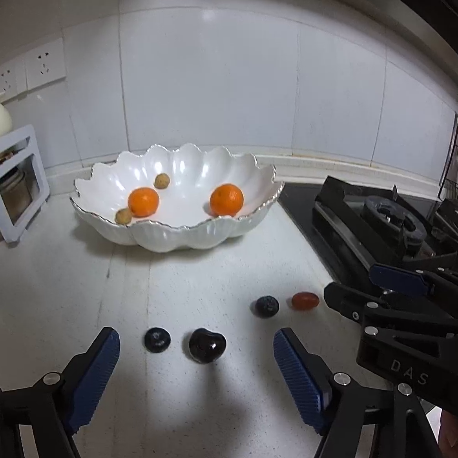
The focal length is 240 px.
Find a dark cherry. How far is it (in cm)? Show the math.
Location: (206, 345)
Edge pixels: (189, 341), (223, 352)
Span in pixels = √((223 − 189)² + (352 − 341)²) = 36 px
Real span ≈ 2.8 cm
Depth = focal length × real span ÷ span in pixels = 240 × 2.8 ÷ 36 = 18.7 cm
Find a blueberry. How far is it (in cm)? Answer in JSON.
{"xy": [267, 305], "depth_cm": 21.1}
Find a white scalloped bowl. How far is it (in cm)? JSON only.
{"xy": [182, 163], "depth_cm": 41.4}
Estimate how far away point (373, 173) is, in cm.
47.2
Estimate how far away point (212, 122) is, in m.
0.41
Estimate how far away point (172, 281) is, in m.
0.25
